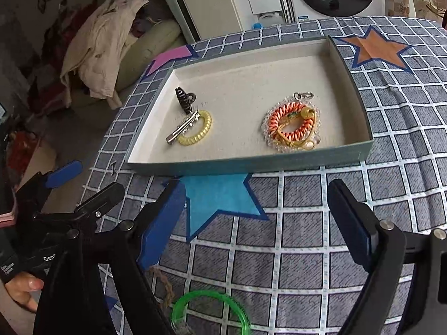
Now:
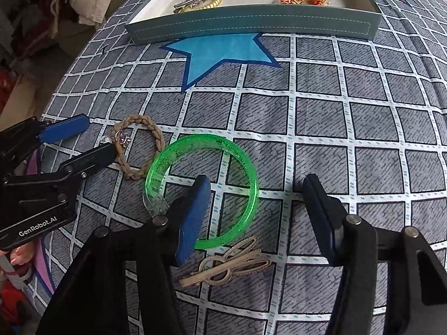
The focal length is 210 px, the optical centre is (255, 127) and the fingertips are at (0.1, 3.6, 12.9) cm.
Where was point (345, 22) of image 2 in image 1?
[334, 156]
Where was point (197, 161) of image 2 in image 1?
[206, 302]
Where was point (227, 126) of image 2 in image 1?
[226, 280]
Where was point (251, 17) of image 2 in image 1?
[237, 166]
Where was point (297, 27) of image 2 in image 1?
[284, 168]
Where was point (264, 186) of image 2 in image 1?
[255, 322]
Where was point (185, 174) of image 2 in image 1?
[199, 310]
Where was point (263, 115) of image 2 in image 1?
[253, 271]
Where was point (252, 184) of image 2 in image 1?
[246, 320]
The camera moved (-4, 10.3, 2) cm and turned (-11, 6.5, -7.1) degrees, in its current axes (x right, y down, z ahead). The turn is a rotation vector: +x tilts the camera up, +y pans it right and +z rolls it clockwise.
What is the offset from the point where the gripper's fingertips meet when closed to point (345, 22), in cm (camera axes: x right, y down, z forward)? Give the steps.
Match in image 1: (334, 156)
Lens distortion: too large to triangulate
Estimated depth ≈ 17.6 cm
Right of the camera ≈ 9.0 cm
Down from the camera ≈ -10.4 cm
Offset = (right, down, depth) − fingertips = (9.0, -10.4, 17.6) − (0.1, 3.6, 12.9) = (8.9, -14.0, 4.7) cm
Would closing now pinch that exact spot? no
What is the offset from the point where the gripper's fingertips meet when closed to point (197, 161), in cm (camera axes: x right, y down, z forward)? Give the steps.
Match in image 1: (206, 302)
Lens distortion: too large to triangulate
Estimated depth ≈ 14.0 cm
Right of the camera = (x − centre x) × depth ÷ focal length = (197 − 255) × 14.0 ÷ 210 = -3.9 cm
Down from the camera = (y − centre y) × depth ÷ focal length = (161 − 127) × 14.0 ÷ 210 = 2.3 cm
Offset = (right, down, depth) − fingertips = (-3.9, 2.3, 14.0) − (0.1, 3.6, 12.9) = (-4.0, -1.3, 1.1) cm
Would closing now pinch that exact spot? maybe
